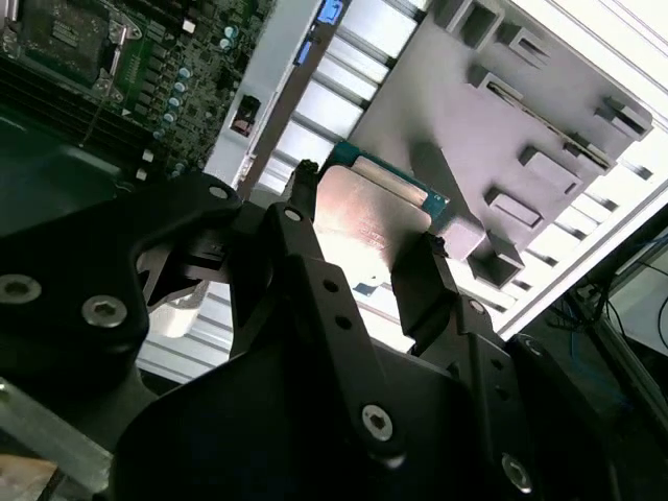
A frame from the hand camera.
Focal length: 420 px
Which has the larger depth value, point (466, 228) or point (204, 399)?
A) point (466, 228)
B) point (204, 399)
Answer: A
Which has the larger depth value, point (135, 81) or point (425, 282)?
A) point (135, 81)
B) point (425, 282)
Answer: A
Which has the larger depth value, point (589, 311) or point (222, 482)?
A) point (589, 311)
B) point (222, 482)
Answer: A
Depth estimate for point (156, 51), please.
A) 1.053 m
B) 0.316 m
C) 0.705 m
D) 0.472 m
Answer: B
